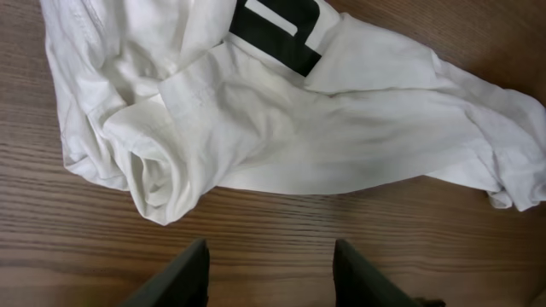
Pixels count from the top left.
Question: Gripper needs to face the garment at (260, 95). What's the shift across and up/down (metres)?
Answer: 0.009 meters left, 0.020 meters up.

Question: Determine if the end effector, advanced 0.3 meters along its pointing direction, would still be short of the garment at (260, 95). (Y/N)
Answer: N.

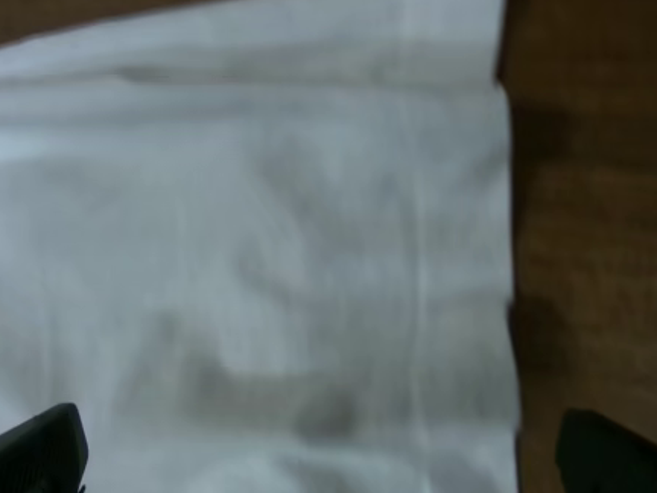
Question: Gripper needs to face the white cloth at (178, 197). What's the shift across and up/down (metres)?
Answer: 0.051 meters left, 0.019 meters up.

Question: Determine if the end effector, advanced 0.034 meters along its pointing direction, would still be short of the white cloth. (Y/N)
Answer: Y.

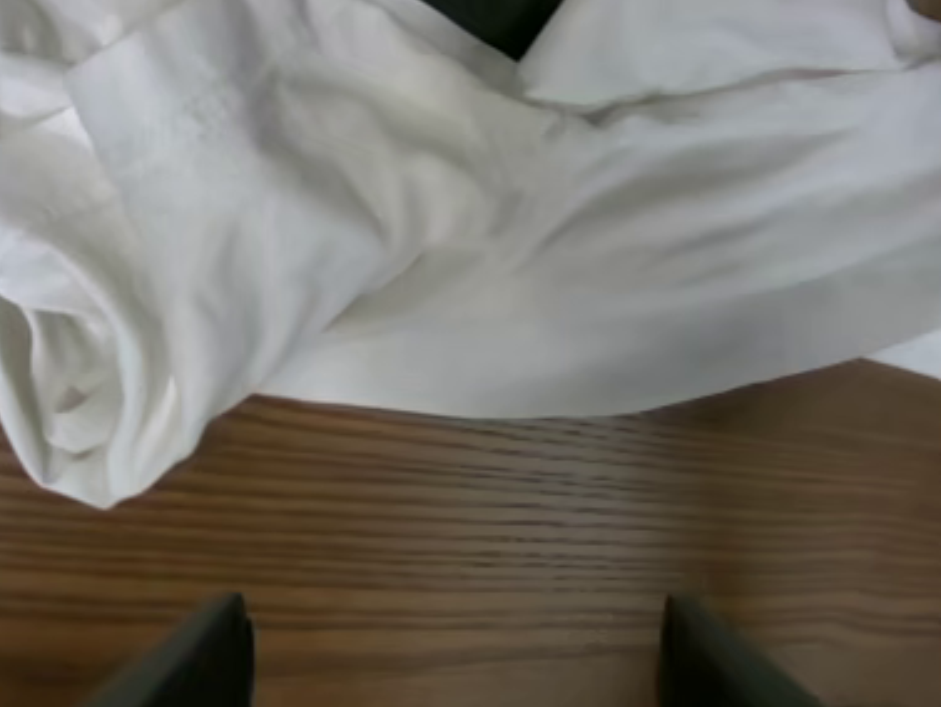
Question: Gripper needs to face the garment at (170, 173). What's the shift across and up/down (metres)?
Answer: 0.058 meters left, 0.032 meters up.

Question: Determine if the end effector, advanced 0.2 meters along its pointing direction, would still be short of the garment. (Y/N)
Answer: N.

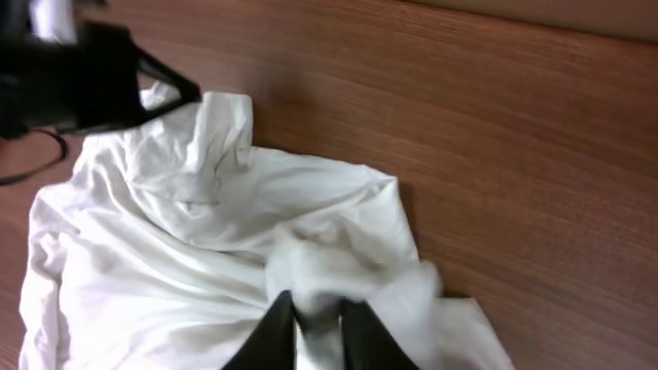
Question: Determine if the end effector, advanced 0.5 meters along its pointing direction, would still be short of the white cloth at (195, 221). (Y/N)
Answer: N.

